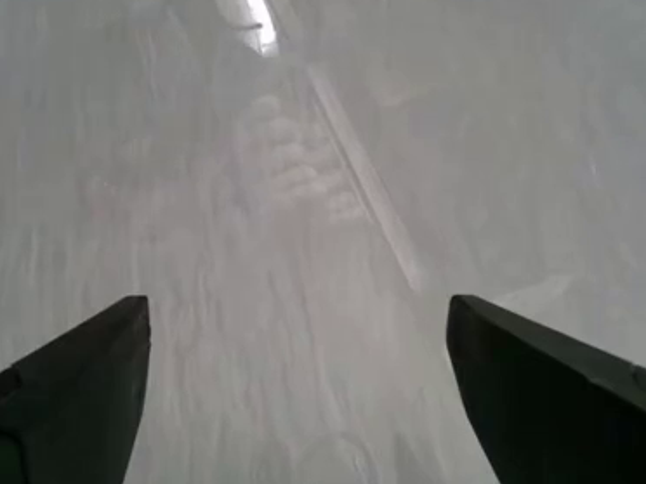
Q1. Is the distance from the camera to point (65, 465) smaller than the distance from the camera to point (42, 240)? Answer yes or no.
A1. yes

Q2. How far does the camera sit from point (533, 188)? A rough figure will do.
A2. 218 millimeters

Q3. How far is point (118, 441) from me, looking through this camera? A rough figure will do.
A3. 86 millimeters

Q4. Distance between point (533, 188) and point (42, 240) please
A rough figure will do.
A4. 190 millimeters

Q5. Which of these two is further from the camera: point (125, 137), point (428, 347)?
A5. point (125, 137)

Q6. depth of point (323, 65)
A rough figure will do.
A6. 253 millimeters

